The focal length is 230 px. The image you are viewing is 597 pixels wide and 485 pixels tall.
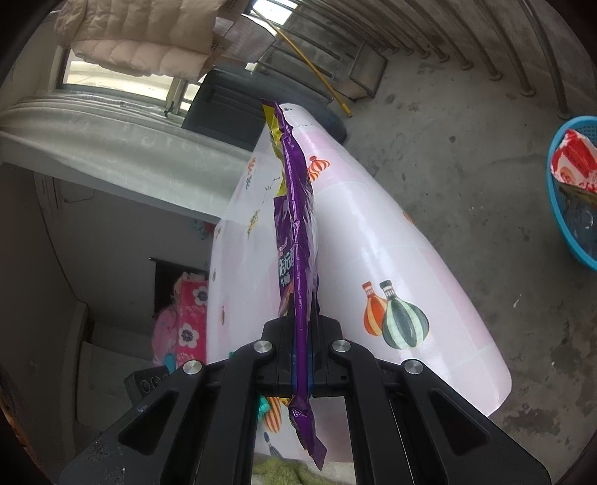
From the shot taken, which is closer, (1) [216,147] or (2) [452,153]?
(2) [452,153]

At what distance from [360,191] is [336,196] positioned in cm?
2.4

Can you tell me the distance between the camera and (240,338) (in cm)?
33.9

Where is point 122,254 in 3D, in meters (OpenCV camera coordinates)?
(-2.033, 0.111, 1.964)

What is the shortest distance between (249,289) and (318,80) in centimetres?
148.5

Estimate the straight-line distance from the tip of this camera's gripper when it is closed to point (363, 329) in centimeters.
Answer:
4.2

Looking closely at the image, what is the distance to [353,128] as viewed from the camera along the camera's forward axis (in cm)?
104.1

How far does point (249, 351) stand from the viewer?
0.245 feet

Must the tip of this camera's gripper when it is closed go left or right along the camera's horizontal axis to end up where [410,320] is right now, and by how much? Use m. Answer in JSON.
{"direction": "right", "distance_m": 0.061}

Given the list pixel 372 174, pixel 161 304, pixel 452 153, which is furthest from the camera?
pixel 161 304

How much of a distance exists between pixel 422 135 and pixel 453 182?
0.790ft

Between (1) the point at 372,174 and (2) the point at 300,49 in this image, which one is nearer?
(1) the point at 372,174

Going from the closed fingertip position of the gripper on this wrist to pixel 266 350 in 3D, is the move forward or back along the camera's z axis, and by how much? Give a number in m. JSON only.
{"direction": "back", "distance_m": 0.054}

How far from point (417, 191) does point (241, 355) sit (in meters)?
0.718

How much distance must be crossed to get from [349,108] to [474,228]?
996 millimetres

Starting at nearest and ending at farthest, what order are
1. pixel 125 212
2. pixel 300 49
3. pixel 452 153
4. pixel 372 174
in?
pixel 452 153 < pixel 372 174 < pixel 300 49 < pixel 125 212

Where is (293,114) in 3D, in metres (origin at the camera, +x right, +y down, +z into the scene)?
(-0.025, -0.295, 0.459)

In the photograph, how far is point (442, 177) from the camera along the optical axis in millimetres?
568

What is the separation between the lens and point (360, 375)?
0.203ft

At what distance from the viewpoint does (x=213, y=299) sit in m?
0.578

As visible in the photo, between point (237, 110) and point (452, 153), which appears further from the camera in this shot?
point (237, 110)

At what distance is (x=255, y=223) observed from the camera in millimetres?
408

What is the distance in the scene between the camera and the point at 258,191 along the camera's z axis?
0.454 m

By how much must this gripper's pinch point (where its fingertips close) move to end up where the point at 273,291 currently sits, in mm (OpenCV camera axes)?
(-39, 20, 142)

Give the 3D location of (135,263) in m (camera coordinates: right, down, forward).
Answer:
(-1.943, 0.226, 2.100)

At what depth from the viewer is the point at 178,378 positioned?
0.056m

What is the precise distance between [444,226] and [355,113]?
2.749ft
